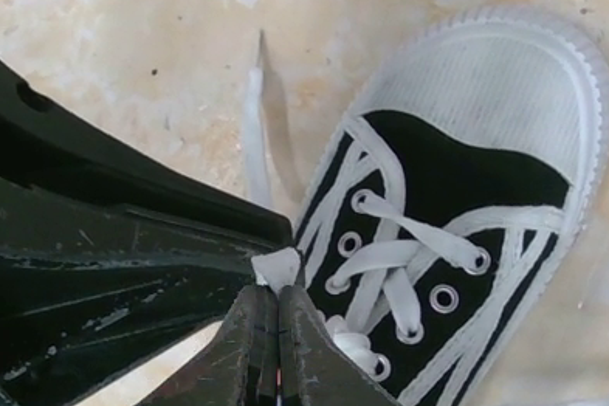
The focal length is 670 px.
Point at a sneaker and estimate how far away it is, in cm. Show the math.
Position in the image: (461, 168)
Edge pixels: (344, 119), (559, 263)
Apparent span = √((559 − 344)² + (263 − 119)²) = 259 px
Real span ≈ 8.6 cm
Distance = focal length × real span ÷ apparent span = 670 × 8.6 ÷ 259 = 22.2 cm
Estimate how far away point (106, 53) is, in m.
0.329
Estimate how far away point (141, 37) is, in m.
0.321
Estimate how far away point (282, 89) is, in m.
0.291
